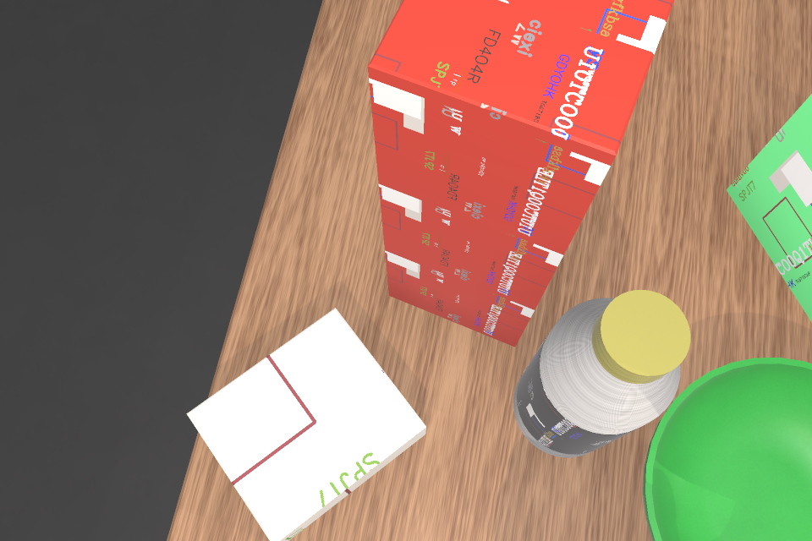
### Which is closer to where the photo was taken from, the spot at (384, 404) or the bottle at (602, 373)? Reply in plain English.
The bottle at (602, 373), I think.

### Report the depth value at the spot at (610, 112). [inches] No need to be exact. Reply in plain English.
Close to 8 inches.

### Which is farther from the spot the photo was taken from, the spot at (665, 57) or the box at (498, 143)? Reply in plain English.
That's the spot at (665, 57).

